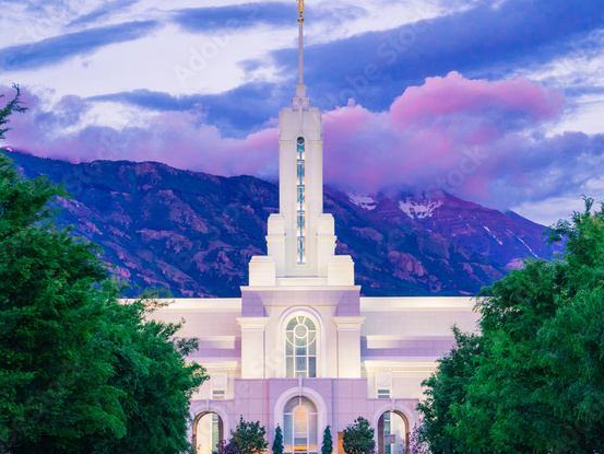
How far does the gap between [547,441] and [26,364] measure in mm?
16052

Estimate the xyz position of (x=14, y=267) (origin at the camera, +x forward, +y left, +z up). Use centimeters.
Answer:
(2638, 729, -103)

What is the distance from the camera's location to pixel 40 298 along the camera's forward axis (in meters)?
27.1

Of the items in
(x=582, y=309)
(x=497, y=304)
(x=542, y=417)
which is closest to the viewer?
(x=582, y=309)

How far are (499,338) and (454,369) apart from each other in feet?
53.4

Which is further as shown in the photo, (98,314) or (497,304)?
(497,304)

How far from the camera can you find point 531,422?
3242 cm

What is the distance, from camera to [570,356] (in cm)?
2806

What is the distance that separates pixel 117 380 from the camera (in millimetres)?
37568

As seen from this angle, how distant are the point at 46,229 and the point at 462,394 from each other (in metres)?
26.7

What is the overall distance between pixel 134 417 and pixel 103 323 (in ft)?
35.0

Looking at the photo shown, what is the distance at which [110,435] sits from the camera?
37943 mm

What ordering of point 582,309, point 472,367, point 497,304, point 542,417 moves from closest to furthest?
point 582,309
point 542,417
point 497,304
point 472,367

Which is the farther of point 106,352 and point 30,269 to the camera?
point 106,352

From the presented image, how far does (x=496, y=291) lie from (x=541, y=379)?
7.43 meters

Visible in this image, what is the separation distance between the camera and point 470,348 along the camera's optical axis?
5321cm

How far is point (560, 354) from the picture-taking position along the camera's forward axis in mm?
28229

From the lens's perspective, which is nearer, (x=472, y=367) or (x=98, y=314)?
(x=98, y=314)

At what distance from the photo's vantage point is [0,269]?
82.2ft

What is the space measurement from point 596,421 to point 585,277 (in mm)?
4387

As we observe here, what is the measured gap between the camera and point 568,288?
31.9 m

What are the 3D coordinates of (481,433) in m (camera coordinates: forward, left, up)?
(41.46, -7.15, -8.25)

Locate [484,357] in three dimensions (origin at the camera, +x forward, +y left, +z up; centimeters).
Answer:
(4525, -794, -566)
